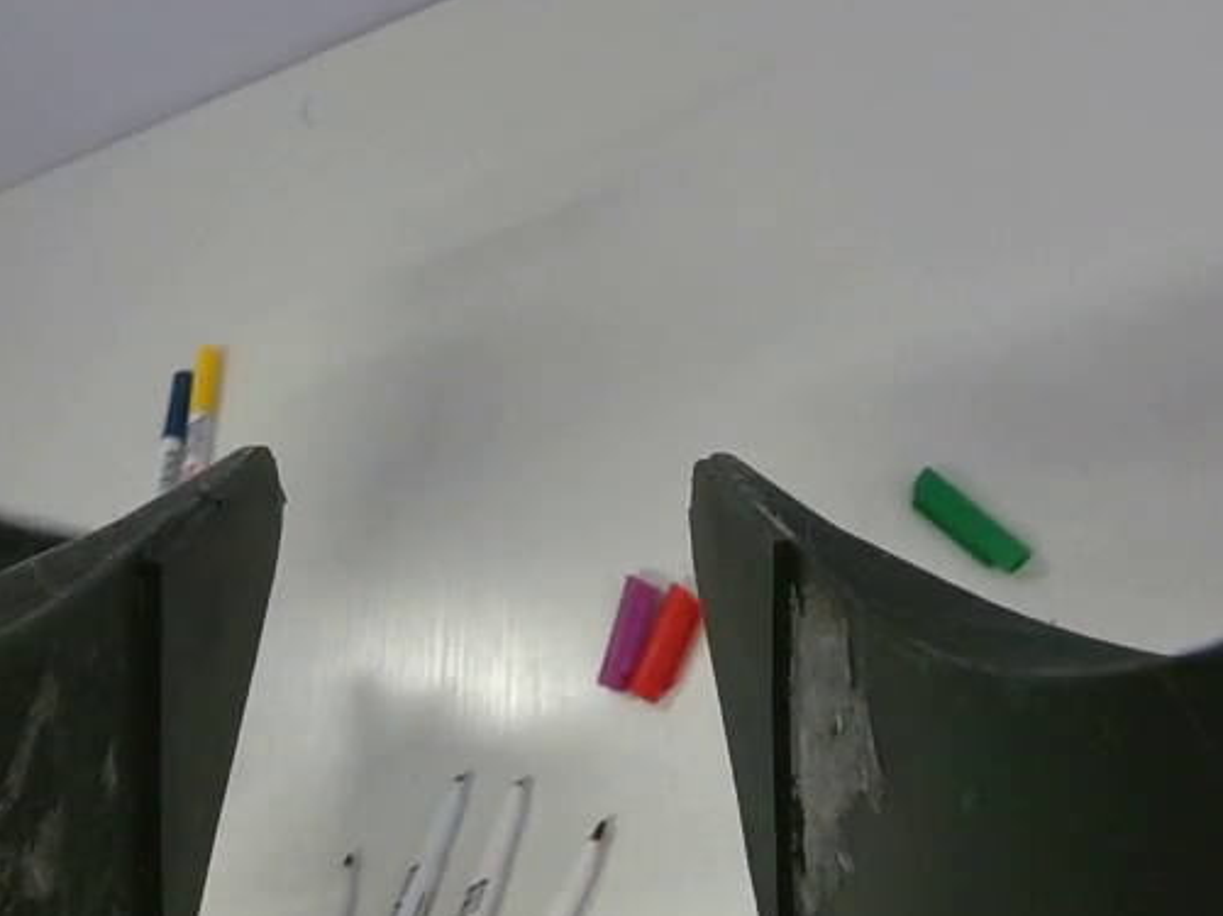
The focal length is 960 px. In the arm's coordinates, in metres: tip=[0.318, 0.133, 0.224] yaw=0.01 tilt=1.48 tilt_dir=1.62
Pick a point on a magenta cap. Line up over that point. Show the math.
Magenta cap: at (631, 628)
Spot straight below the gripper: (810, 741)
Error right in the image ~ -0.056 m
Error up in the image ~ 0.043 m
Image right, in the arm's axes = (cos(yaw), sin(yaw)) = (cos(0.01), sin(0.01)) = (1.000, 0.010)
Image up, in the arm's axes = (-sin(yaw), cos(yaw)) = (-0.010, 1.000)
Move = error right * image right + error up * image up = -0.056 * (1.000, 0.010) + 0.043 * (-0.010, 1.000) = (-0.056, 0.042) m
New position = tip + move = (0.318, 0.133) + (-0.056, 0.042) = (0.262, 0.175) m
Distance to move = sqrt((-0.056)**2 + 0.042**2) = 0.070 m
Lined up already (within 0.02 m)? 0.070 >= 0.02, so no
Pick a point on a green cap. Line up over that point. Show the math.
Green cap: at (967, 519)
Spot straight below the gripper: (810, 741)
Error right in the image ~ 0.064 m
Error up in the image ~ 0.062 m
Image right, in the arm's axes = (cos(yaw), sin(yaw)) = (cos(0.01), sin(0.01)) = (1.000, 0.010)
Image up, in the arm's axes = (-sin(yaw), cos(yaw)) = (-0.010, 1.000)
Move = error right * image right + error up * image up = 0.064 * (1.000, 0.010) + 0.062 * (-0.010, 1.000) = (0.063, 0.063) m
New position = tip + move = (0.318, 0.133) + (0.063, 0.063) = (0.381, 0.196) m
Distance to move = sqrt(0.063**2 + 0.063**2) = 0.089 m
Lined up already (within 0.02 m)? 0.089 >= 0.02, so no
